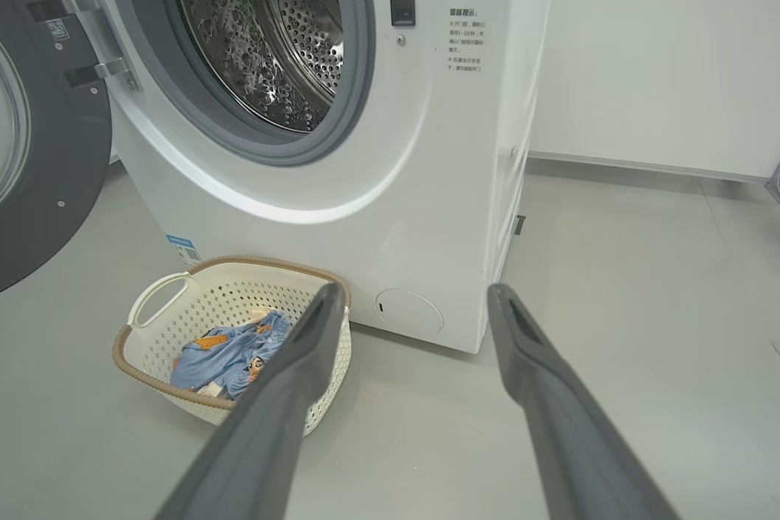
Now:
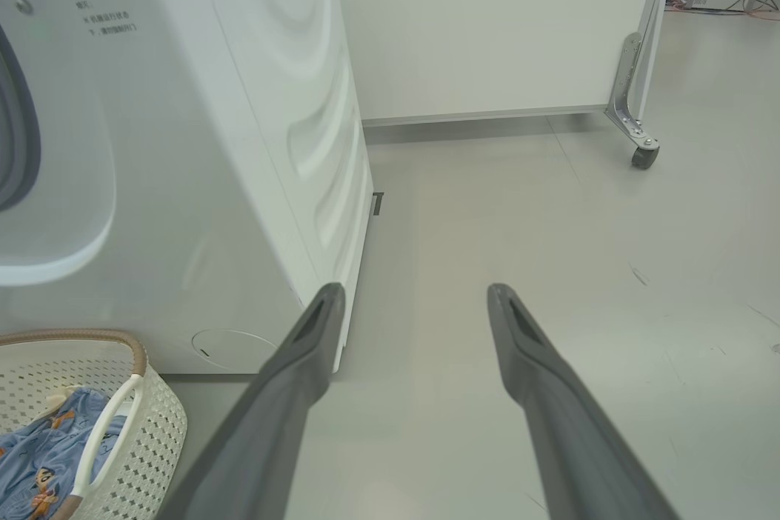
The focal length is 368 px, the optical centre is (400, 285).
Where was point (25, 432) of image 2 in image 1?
[241, 329]
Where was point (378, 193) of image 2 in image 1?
[520, 216]
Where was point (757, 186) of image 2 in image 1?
out of view
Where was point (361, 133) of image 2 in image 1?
[525, 162]
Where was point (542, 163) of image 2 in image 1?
[689, 221]
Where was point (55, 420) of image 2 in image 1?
[259, 328]
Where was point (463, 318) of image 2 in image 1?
[590, 341]
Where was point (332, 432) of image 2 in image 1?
[462, 401]
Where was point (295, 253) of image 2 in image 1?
[491, 244]
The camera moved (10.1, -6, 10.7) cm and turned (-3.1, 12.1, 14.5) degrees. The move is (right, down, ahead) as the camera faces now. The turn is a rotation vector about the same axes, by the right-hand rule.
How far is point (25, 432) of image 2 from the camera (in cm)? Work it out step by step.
Match in image 1: (241, 329)
Lens distortion: too large to triangulate
Depth by eye ≈ 42.0 cm
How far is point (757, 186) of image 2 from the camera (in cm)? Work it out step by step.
Match in image 1: out of view, so can't triangulate
Depth by eye ≈ 74.5 cm
